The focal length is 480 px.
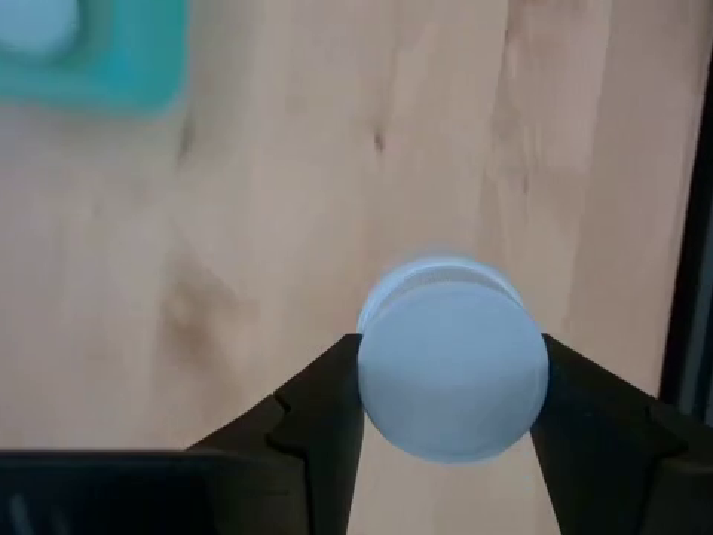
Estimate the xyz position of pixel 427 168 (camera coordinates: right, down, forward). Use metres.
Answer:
(0.034, -0.046, 0.225)

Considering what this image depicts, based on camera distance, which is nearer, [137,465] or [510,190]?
[137,465]

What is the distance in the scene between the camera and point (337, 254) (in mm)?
227

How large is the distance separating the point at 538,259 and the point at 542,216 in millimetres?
20

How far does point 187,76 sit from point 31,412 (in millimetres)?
177

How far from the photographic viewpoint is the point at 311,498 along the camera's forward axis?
6.2 centimetres

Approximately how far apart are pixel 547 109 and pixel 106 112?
0.21 meters

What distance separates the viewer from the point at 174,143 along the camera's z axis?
0.23 metres

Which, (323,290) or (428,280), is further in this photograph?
(323,290)

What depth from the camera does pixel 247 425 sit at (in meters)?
0.07

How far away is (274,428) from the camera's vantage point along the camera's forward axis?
64mm

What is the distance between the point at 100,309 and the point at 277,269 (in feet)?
0.28

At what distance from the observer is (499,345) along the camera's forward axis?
3.54 inches

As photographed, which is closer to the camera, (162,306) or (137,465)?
(137,465)

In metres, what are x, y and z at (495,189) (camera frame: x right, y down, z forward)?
(0.066, -0.037, 0.223)

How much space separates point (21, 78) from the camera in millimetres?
233

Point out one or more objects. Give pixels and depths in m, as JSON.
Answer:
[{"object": "white held bottle", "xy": [450, 370], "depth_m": 0.091}]

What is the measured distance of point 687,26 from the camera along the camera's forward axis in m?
0.22
